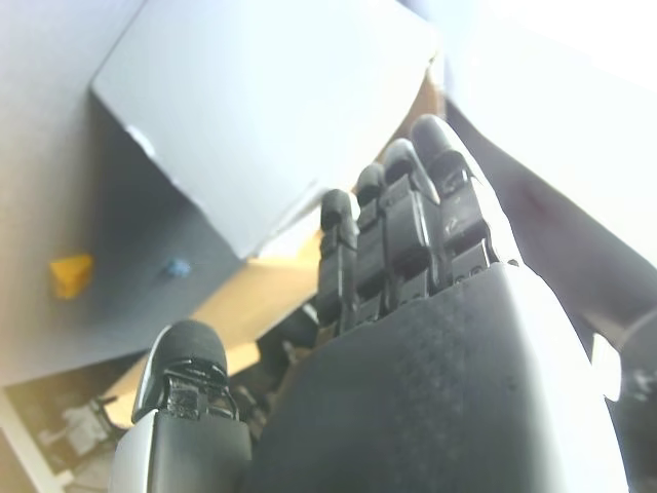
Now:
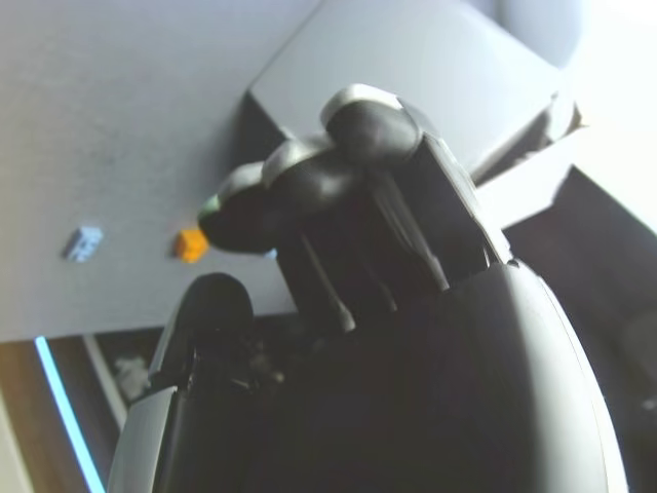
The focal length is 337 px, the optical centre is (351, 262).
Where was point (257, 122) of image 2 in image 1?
[115, 125]
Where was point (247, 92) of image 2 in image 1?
[90, 89]
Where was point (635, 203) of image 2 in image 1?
[552, 178]
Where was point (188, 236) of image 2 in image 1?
[57, 269]
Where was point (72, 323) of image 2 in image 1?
out of view
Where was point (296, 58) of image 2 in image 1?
[139, 43]
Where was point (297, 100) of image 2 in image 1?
[144, 93]
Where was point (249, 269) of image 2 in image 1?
[160, 292]
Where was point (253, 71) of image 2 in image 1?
[90, 64]
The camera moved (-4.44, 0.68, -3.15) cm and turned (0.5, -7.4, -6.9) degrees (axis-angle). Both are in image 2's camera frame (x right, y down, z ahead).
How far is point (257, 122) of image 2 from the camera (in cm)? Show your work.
Match in image 1: (115, 125)
Lens distortion: small
Corrected for the turn = (115, 125) rotated by (-0.5, 7.4, 6.9) degrees = (191, 115)
Parallax in x = 191 - 257 = -66 px
Pixels from centre = 191 - 351 = -160 px
Depth = (focal length * move right - pixels from centre * move ahead) / parallax = (337 * (-4.44) - (-160) * (-3.15)) / (-66) = (-1496.28 - 504) / (-66) = -2000.28 / (-66) = 30.3 cm
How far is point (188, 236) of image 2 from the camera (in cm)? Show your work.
Match in image 1: (57, 269)
Lens distortion: small
Corrected for the turn = (57, 269) rotated by (-0.5, 7.4, 6.9) degrees = (127, 242)
Parallax in x = 127 - 188 = -61 px
Pixels from centre = 127 - 351 = -224 px
Depth = (focal length * move right - pixels from centre * move ahead) / parallax = (337 * (-4.44) - (-224) * (-3.15)) / (-61) = (-1496.28 - 705.6) / (-61) = -2201.88 / (-61) = 36.1 cm
